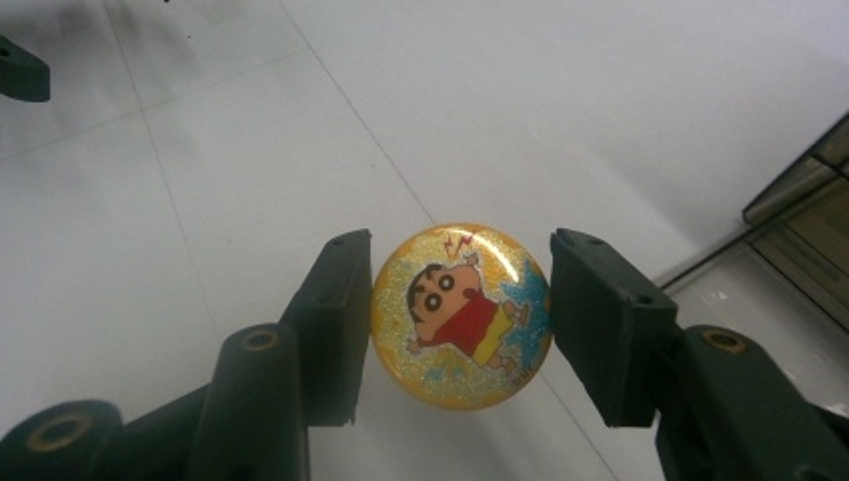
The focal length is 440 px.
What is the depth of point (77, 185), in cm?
19.6
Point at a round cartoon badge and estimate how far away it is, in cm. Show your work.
Pixel: (461, 327)
Edges: (461, 225), (461, 407)
Apparent size = 407 − 225 = 182 px
Physical size ≈ 3.6 cm
Depth = focal length × physical size ÷ apparent size = 440 × 3.6 ÷ 182 = 8.7 cm
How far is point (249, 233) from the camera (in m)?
0.181
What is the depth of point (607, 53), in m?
0.231
